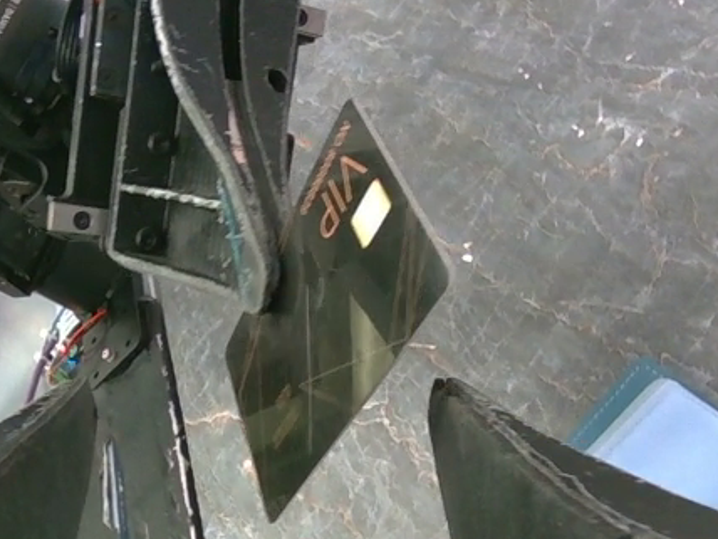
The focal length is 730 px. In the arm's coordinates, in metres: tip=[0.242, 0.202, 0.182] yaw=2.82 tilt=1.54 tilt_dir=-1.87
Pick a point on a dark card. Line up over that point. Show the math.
Dark card: at (314, 351)
Going straight down, the gripper lands at: (308, 420)
Error right in the picture ≈ 0.005 m
Error up in the picture ≈ 0.012 m
Picture right, in the arm's axes = (cos(yaw), sin(yaw)) = (cos(2.82), sin(2.82)) = (-0.949, 0.316)
Picture up, in the arm's axes = (-sin(yaw), cos(yaw)) = (-0.316, -0.949)
Move = error right * picture right + error up * picture up = 0.005 * (-0.949, 0.316) + 0.012 * (-0.316, -0.949) = (-0.009, -0.010) m
New position = tip + move = (0.242, 0.202) + (-0.009, -0.010) = (0.233, 0.192) m
Length of the move = sqrt((-0.009)^2 + (-0.010)^2) = 0.013 m
Lined up before moving (within 0.02 m)? 0.013 < 0.02, so yes
